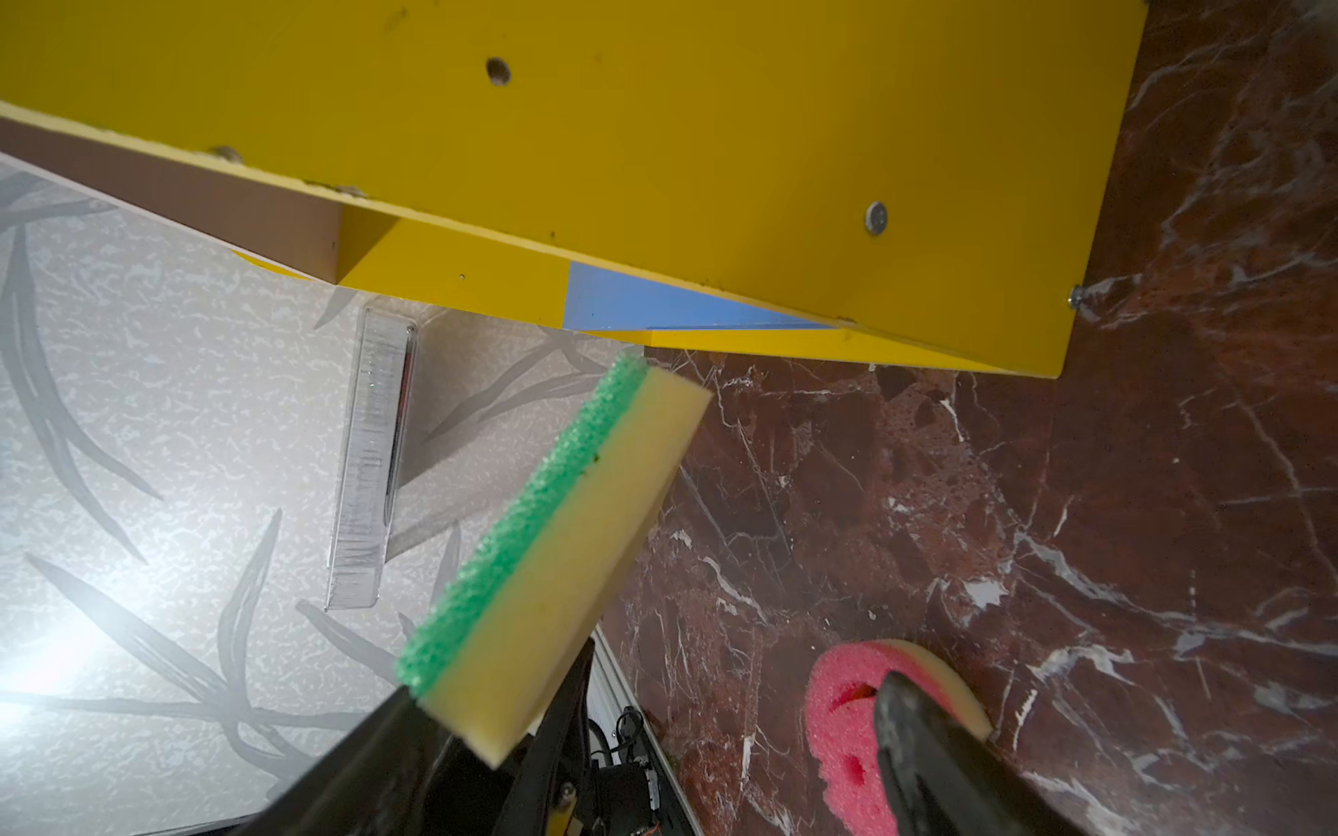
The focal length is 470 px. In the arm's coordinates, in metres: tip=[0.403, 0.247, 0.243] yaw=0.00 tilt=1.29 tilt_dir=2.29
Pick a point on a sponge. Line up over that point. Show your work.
Sponge: at (847, 674)
Where the gripper would land: (1186, 643)
Gap right in the picture ~ -0.142 m
Gap up in the picture ~ -0.025 m
Picture right, in the arm's axes = (cos(yaw), sin(yaw)) = (cos(0.00), sin(0.00)) = (1.000, 0.000)
Picture up, in the arm's axes = (-sin(yaw), cos(yaw)) = (0.000, 1.000)
Move = gap right * picture right + gap up * picture up = -0.142 * (1.000, 0.000) + (-0.025) * (0.000, 1.000) = (-0.142, -0.025) m
New position = tip + move = (0.403, 0.247) + (-0.142, -0.025) = (0.261, 0.222) m
Distance to move = sqrt((-0.142)**2 + (-0.025)**2) = 0.144 m
Lined up already (within 0.02 m)? 0.144 >= 0.02, so no
